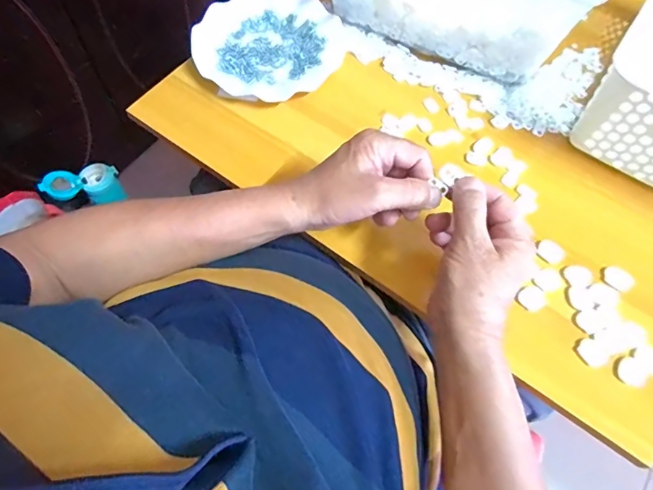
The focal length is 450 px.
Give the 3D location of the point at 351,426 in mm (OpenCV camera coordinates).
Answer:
(14, 106, 277)

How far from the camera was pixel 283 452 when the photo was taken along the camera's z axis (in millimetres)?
230

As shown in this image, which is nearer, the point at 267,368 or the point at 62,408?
the point at 62,408

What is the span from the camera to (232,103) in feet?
1.70

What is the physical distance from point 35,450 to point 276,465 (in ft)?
0.34

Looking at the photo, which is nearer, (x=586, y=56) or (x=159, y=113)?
(x=159, y=113)

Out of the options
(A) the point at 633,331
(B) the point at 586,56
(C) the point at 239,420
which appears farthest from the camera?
(B) the point at 586,56

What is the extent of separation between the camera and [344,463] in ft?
0.85

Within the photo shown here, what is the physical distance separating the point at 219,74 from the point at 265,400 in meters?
0.40

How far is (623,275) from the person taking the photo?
45.0cm

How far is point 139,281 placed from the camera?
360mm

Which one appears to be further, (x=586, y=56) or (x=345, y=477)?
(x=586, y=56)

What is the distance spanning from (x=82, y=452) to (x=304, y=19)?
0.55 metres

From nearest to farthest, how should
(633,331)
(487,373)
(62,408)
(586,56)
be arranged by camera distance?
(62,408) → (487,373) → (633,331) → (586,56)

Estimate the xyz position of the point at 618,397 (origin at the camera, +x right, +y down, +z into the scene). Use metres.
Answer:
(0.241, 0.125, 0.411)

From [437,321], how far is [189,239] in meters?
0.21

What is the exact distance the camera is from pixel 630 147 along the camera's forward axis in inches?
18.56

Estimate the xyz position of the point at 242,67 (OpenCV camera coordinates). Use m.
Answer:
(-0.102, -0.215, 0.526)

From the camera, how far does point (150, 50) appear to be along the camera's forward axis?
0.91m

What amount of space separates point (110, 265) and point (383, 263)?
24.7 cm

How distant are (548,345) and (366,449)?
232 millimetres

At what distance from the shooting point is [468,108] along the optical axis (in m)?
0.53

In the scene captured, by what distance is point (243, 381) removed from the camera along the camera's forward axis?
0.842 ft
